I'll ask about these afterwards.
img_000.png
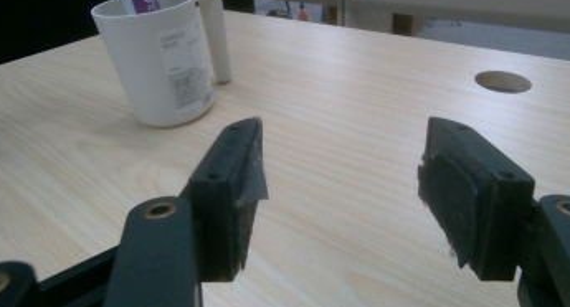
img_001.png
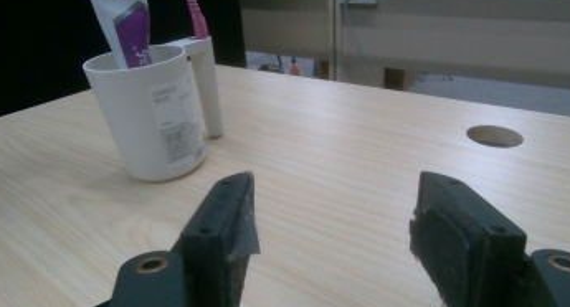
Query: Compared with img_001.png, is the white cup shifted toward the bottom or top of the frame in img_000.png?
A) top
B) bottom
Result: A
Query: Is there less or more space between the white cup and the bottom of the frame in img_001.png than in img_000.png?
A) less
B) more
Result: A
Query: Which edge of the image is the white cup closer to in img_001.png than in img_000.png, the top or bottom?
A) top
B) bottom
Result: B
